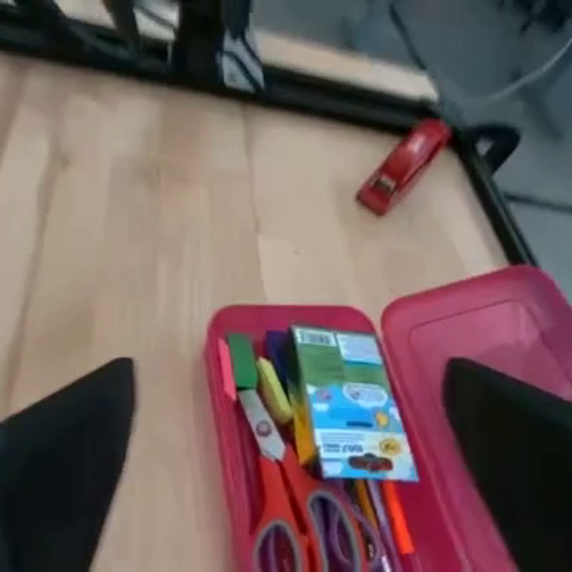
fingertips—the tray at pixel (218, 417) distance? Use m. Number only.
0.26
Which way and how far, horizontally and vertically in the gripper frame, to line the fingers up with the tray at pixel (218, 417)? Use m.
left by 0.03, down by 0.15
